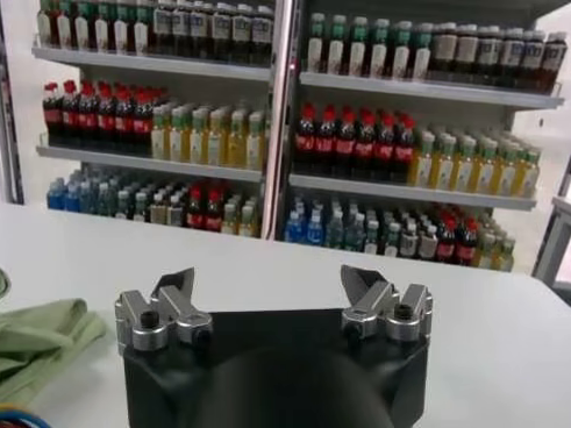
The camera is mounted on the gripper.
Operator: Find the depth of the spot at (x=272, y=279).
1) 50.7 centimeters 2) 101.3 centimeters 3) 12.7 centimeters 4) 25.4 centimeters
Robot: 1) 50.7 centimeters
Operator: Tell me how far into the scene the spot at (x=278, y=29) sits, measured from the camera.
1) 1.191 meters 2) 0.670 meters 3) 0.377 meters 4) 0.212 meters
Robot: 1) 1.191 meters
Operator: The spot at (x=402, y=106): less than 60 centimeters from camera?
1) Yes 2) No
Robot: 2) No
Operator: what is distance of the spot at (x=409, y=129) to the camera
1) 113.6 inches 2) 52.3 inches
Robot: 2) 52.3 inches
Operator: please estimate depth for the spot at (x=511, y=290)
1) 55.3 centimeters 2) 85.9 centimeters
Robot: 1) 55.3 centimeters
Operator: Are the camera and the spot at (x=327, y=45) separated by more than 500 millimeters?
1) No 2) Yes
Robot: 2) Yes
